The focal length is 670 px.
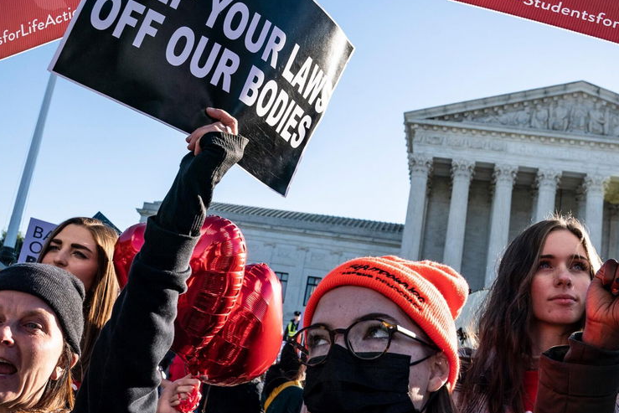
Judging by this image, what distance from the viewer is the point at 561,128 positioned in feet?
123

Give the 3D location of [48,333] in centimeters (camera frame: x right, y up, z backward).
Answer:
(-80, -39, -210)

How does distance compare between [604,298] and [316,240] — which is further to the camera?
[316,240]

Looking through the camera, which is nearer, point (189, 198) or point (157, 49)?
point (189, 198)

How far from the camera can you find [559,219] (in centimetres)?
278

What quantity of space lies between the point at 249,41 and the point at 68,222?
4.19ft

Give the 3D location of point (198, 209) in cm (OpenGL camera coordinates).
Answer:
(-29, -1, -178)

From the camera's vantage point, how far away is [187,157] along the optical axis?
77.5 inches

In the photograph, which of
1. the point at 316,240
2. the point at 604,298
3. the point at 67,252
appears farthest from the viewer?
the point at 316,240

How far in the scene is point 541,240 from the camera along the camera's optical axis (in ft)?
8.82

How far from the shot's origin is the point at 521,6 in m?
2.60

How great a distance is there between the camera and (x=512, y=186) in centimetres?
3753

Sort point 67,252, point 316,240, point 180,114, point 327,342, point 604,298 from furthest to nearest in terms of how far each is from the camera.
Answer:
point 316,240, point 67,252, point 180,114, point 327,342, point 604,298

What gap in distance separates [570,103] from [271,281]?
38916 millimetres

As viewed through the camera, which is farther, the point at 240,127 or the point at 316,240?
the point at 316,240

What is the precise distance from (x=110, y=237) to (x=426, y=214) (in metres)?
37.2

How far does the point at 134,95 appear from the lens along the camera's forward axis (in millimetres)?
2427

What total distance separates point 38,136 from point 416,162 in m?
24.7

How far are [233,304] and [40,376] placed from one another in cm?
72

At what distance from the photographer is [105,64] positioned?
7.93 feet

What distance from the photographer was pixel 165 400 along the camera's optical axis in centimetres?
259

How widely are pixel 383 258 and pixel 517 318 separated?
3.04ft

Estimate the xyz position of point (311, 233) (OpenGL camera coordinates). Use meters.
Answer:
(0.12, -1.57, -38.92)
